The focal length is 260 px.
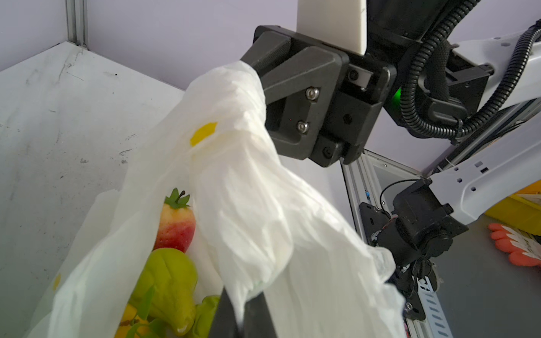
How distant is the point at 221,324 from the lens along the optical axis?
73 mm

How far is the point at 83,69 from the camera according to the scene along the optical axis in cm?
49.0

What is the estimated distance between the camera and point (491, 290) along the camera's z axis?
0.581 meters

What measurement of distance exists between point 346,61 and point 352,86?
0.017 metres

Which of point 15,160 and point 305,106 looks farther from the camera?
point 15,160

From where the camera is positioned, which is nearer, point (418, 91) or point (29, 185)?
point (418, 91)

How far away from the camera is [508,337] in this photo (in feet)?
1.694

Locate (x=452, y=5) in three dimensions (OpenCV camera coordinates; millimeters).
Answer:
(115, -98, 168)

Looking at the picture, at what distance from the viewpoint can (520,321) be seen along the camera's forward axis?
55.6cm

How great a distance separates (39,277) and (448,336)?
1.877 ft

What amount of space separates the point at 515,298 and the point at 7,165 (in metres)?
0.918

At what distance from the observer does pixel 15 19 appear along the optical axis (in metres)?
0.408

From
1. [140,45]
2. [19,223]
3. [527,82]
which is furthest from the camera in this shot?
[140,45]

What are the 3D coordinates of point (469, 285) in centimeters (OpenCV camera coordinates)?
(37.7, 20.6, 56.2)

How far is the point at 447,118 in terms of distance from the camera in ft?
0.715

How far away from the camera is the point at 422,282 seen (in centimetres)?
51.4

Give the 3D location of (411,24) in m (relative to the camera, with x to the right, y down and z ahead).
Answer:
(0.093, -0.091, 0.175)

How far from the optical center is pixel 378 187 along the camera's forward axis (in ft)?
2.168

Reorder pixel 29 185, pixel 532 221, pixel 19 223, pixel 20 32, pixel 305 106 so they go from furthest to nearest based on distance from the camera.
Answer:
pixel 532 221, pixel 20 32, pixel 29 185, pixel 19 223, pixel 305 106

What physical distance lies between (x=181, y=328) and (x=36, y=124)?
0.371 m

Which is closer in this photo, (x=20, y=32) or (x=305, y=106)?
(x=305, y=106)

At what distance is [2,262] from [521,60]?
1.682 ft

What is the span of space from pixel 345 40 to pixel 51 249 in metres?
0.362
